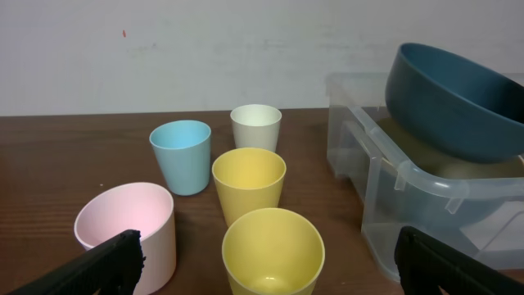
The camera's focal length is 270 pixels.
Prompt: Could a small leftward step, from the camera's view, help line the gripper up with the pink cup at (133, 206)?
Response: Yes

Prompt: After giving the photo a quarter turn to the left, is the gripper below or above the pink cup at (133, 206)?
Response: Above

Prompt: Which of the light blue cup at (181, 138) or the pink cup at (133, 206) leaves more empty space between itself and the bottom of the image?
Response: The light blue cup

